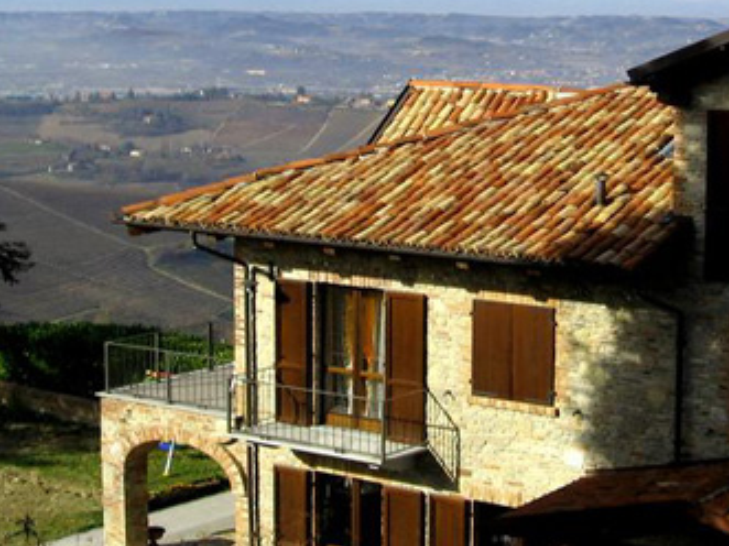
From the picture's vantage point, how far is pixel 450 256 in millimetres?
19834

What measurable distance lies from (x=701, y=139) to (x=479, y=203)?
327 centimetres

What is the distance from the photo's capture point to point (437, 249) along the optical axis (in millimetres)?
19828

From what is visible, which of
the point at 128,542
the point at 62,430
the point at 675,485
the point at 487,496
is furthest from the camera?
the point at 62,430

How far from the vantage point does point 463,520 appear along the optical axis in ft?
69.9

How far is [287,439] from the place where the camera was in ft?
71.5

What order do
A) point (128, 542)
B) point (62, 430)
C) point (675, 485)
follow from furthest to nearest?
point (62, 430) → point (128, 542) → point (675, 485)

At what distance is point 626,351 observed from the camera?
63.8 feet

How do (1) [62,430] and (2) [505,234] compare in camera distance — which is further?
(1) [62,430]

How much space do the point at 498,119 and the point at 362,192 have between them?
9.12 ft

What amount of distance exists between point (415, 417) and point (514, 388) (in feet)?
5.06

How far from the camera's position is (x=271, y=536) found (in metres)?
23.2

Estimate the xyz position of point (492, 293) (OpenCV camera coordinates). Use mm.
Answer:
(1592, 261, 20444)

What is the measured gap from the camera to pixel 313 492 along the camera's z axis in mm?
22717

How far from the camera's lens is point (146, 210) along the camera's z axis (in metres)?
22.8

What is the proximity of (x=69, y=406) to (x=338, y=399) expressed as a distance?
17.4 metres

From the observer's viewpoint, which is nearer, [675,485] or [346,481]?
[675,485]

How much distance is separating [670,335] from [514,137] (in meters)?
4.68

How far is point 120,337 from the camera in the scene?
38.8 metres

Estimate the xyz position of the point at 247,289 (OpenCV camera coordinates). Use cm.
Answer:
(-159, 22, 2267)

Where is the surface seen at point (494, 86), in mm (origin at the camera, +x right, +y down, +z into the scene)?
(2206, -3159, 27831)

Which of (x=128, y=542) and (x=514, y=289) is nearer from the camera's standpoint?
(x=514, y=289)

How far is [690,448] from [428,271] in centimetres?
405
